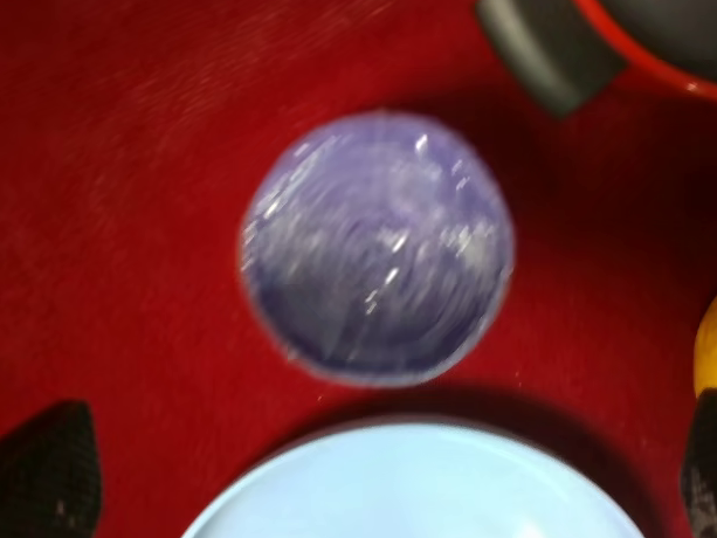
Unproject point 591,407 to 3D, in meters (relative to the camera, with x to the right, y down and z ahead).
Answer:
(0.099, 0.059, 0.305)

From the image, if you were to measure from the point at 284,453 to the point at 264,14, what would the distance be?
170mm

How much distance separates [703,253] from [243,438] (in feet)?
0.674

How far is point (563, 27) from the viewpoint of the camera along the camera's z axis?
0.677 feet

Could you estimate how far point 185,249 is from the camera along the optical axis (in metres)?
0.288

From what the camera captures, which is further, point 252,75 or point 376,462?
point 376,462

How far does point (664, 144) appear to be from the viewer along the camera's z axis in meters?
0.282

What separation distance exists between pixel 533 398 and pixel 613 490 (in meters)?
0.055

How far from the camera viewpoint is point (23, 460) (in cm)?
9.1

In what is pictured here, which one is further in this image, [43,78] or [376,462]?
[376,462]

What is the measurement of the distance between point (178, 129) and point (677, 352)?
0.223 m

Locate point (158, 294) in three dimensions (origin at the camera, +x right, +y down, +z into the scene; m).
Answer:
(-0.081, 0.010, 0.291)

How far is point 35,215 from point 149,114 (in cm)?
6.2

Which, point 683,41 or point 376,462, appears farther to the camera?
point 376,462

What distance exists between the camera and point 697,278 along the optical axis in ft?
0.962

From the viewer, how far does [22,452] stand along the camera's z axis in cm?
9.1

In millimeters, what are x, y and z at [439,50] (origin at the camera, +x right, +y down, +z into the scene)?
(31, -83, 271)

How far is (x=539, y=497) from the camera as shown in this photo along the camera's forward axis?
1.005 ft

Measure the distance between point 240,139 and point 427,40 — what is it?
8.1 cm

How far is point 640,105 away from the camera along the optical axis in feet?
0.911

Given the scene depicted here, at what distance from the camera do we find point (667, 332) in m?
0.298
